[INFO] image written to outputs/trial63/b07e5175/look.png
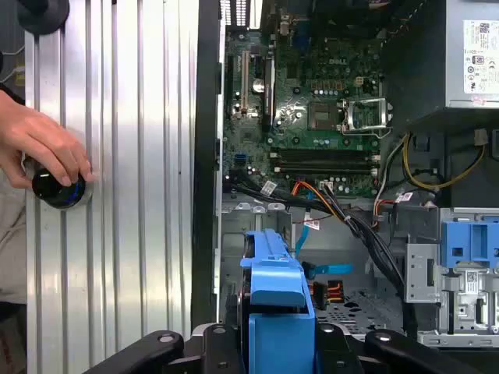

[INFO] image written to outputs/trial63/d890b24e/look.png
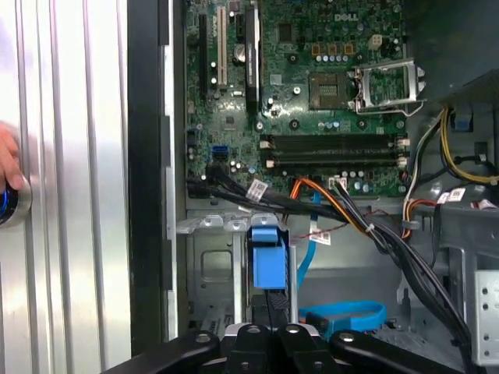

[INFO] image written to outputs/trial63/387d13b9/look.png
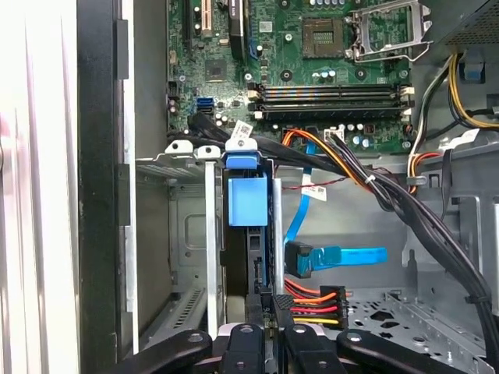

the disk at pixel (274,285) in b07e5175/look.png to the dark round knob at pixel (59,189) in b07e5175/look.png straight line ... 42 centimeters.
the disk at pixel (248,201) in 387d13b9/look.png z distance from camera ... 17 centimeters.
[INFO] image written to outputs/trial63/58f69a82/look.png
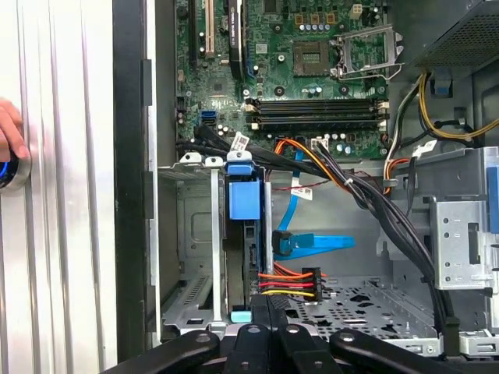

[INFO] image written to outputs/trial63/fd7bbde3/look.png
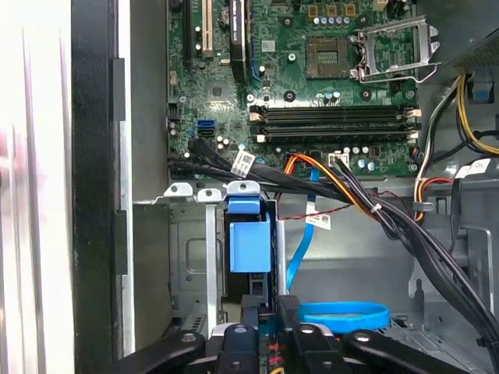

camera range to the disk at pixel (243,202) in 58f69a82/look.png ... 22 centimeters.
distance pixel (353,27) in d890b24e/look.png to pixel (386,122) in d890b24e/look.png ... 11 centimeters.
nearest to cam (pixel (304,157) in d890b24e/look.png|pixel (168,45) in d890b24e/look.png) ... Pixel (168,45) in d890b24e/look.png.
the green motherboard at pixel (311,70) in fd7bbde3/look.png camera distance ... 31 centimeters.
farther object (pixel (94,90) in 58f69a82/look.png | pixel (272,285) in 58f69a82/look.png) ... Pixel (94,90) in 58f69a82/look.png.
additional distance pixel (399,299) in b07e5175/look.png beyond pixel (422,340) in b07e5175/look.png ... 9 centimeters.
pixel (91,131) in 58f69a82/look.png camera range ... 38 centimeters.
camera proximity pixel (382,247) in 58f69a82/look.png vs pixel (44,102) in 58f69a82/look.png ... Pixel (382,247) in 58f69a82/look.png.
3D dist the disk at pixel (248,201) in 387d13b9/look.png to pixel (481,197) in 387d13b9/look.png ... 17 centimeters.
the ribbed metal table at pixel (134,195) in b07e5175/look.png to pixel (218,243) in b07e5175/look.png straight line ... 23 centimeters.
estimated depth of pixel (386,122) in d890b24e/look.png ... 34 centimeters.
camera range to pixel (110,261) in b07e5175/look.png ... 48 centimeters.
